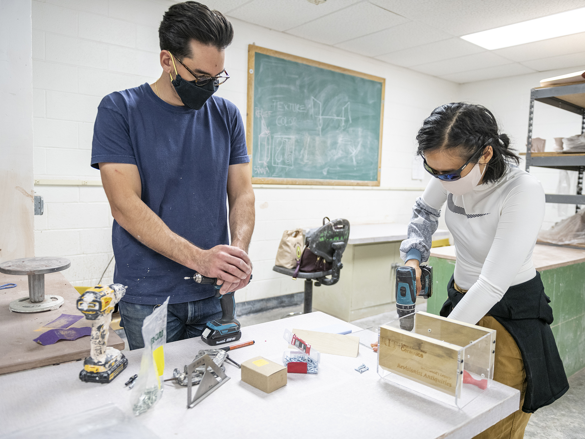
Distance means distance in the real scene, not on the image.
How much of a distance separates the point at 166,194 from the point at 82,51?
211 centimetres

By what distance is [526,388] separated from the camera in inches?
48.7

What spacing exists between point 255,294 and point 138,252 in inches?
102

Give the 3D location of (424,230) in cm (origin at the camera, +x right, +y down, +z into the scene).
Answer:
(49, 4, 152)

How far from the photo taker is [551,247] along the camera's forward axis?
2808 millimetres

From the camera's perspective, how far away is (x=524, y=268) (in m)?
1.30

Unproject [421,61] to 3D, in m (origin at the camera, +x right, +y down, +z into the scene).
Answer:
(1.40, -1.71, 4.42)

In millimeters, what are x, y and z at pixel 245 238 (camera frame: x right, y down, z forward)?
(-153, 61, 1343)

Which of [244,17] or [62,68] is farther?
[244,17]

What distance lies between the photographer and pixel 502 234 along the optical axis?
116cm

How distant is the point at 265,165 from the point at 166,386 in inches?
115

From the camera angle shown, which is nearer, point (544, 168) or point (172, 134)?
point (172, 134)

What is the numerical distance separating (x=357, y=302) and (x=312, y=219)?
3.13ft

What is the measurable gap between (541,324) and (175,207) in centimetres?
120

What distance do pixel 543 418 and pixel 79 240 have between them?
9.97 feet

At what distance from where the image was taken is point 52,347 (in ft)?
3.36

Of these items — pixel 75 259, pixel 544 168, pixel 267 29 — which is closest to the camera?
pixel 75 259

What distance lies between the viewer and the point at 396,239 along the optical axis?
3.52 metres

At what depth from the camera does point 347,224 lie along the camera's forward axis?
8.82 feet

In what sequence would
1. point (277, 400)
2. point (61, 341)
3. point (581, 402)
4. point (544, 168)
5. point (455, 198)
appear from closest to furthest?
point (277, 400) → point (61, 341) → point (455, 198) → point (581, 402) → point (544, 168)

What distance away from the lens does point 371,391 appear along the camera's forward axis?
909mm

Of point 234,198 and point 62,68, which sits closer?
point 234,198

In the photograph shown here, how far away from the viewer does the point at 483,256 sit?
132cm
